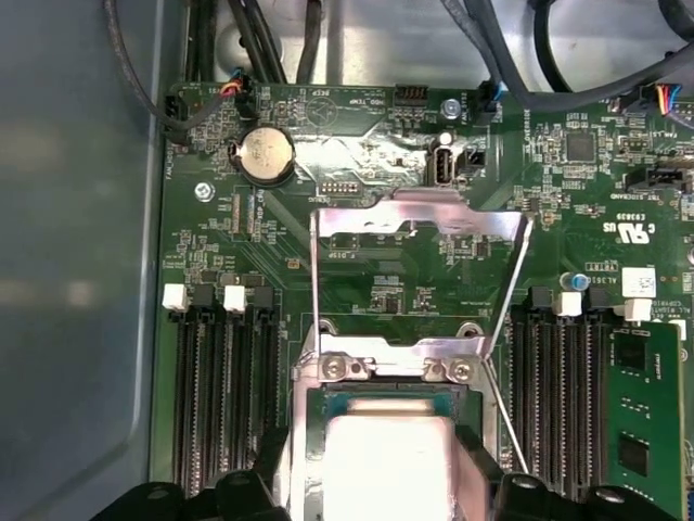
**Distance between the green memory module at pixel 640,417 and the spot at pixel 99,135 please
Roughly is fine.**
8 in

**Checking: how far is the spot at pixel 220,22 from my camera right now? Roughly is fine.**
7 in

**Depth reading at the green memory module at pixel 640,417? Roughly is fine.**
6 in

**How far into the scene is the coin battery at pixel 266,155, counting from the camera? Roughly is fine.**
6 in

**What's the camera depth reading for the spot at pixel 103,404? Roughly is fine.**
5 in

